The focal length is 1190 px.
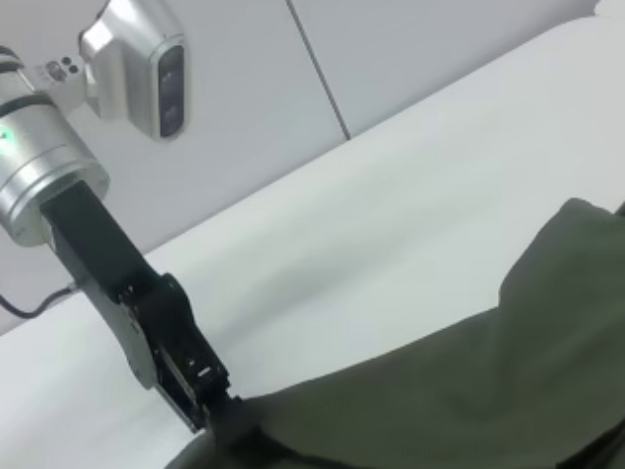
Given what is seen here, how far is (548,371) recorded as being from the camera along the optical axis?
52.2 centimetres

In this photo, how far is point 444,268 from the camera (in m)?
0.679

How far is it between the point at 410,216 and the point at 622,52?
216 millimetres

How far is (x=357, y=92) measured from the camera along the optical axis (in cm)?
95.9

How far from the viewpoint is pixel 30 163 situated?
1.869 feet

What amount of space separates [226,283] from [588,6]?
414 mm

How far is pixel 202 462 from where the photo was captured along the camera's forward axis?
1.866ft

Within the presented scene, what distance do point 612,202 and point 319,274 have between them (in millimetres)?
184

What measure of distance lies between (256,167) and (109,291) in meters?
0.395

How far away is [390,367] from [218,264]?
0.273 metres

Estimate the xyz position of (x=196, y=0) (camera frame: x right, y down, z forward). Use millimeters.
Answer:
(-86, -173, 899)

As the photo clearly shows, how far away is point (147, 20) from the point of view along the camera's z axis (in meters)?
0.620

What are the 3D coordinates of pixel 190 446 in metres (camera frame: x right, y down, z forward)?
(-0.060, 0.105, 0.586)

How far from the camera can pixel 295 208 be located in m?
0.869

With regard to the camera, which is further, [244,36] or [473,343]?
[244,36]

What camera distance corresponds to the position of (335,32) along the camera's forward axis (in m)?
0.941

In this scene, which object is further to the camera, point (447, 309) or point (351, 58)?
point (351, 58)

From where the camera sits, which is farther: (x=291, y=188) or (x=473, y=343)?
(x=291, y=188)

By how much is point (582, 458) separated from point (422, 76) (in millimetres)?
556

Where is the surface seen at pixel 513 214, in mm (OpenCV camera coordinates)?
(116, -11, 702)

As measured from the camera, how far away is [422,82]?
3.197 ft
